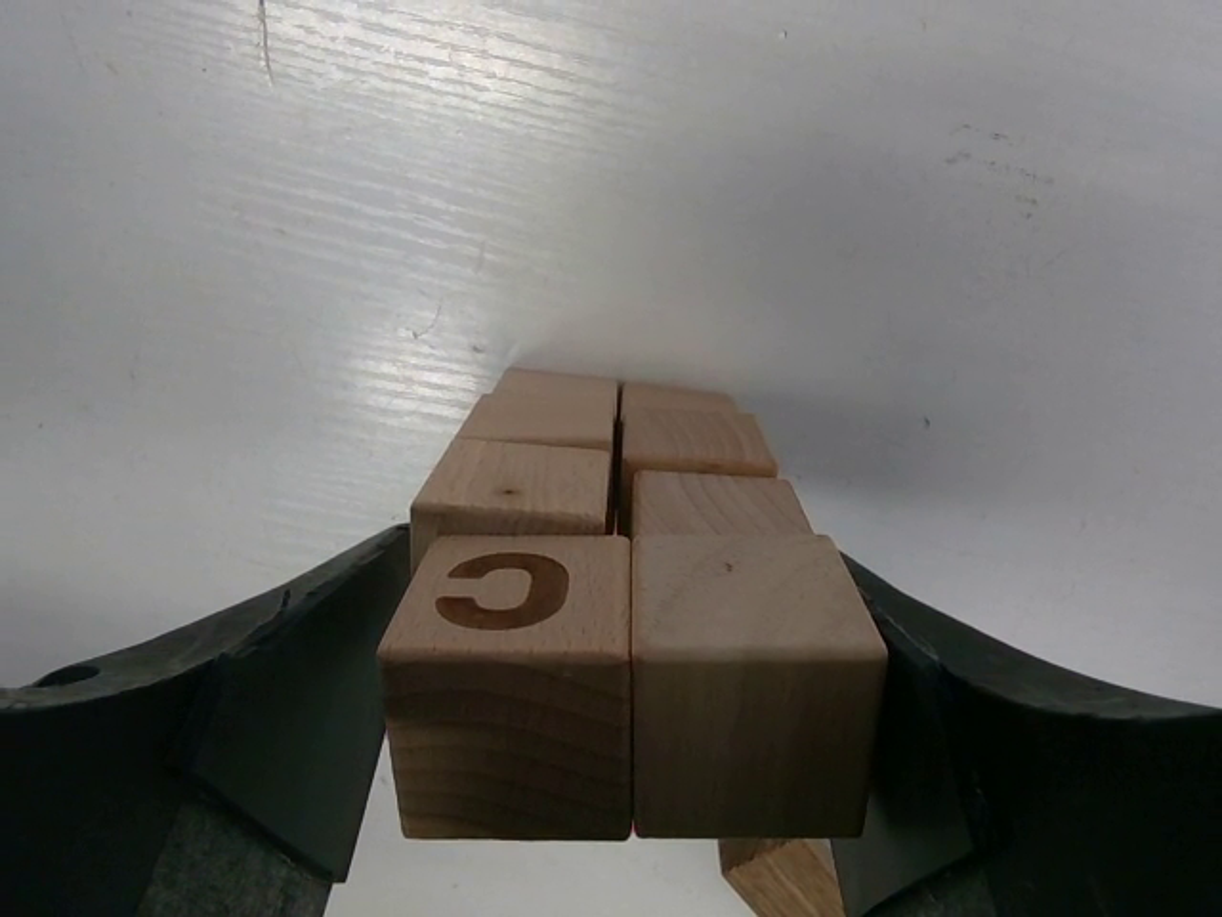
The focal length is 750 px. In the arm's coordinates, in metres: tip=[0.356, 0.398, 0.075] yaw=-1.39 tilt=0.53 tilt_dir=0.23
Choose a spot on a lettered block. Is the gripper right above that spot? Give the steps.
Lettered block: at (489, 488)
Going straight down, the gripper lands at: (599, 547)
Offset right in the picture ≈ -0.016 m
Offset up in the picture ≈ 0.023 m
Picture right, in the arm's axes = (cos(yaw), sin(yaw)) = (cos(-1.39), sin(-1.39)) = (0.180, -0.984)
Picture up, in the arm's axes = (-sin(yaw), cos(yaw)) = (0.984, 0.180)
Move = offset right × picture right + offset up × picture up = -0.016 × (0.180, -0.984) + 0.023 × (0.984, 0.180) = (0.020, 0.020) m
Target = tip + move = (0.356, 0.398) + (0.020, 0.020) = (0.376, 0.418) m
Length of the move = √(0.020² + 0.020²) = 0.028 m
Lined up (within 0.02 m)? 0.028 ≥ 0.02, so no
